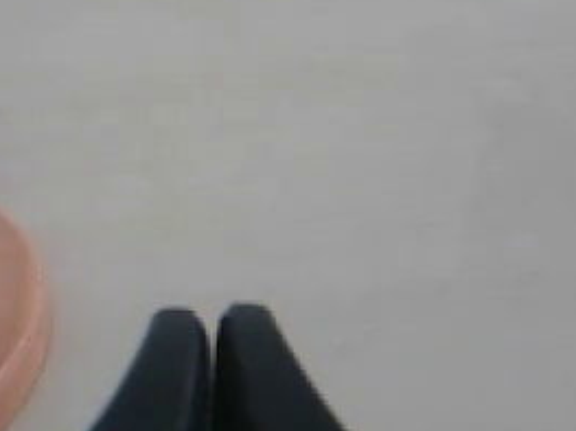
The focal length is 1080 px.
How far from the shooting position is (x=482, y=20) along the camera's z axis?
495 millimetres

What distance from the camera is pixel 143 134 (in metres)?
0.45

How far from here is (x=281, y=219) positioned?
401 millimetres

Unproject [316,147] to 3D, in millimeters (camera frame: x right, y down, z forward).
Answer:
(11, -27, 432)

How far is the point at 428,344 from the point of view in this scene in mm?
352

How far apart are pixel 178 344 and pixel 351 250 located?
11.05 inches

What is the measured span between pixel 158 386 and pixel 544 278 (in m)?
0.29

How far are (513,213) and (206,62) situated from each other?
0.530 feet

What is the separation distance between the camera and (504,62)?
1.536ft

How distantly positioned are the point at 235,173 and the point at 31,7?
179 millimetres

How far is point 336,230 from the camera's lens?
1.292ft

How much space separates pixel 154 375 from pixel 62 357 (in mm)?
265

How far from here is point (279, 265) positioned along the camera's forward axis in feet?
1.25

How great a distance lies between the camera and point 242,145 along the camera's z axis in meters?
0.44

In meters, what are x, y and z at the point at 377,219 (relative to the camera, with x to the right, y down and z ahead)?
(0.033, 0.001, 0.398)

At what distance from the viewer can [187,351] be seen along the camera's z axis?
0.346 ft

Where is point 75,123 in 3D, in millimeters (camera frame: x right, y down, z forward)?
(-91, -39, 455)

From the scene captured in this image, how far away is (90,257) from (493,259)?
0.467 ft
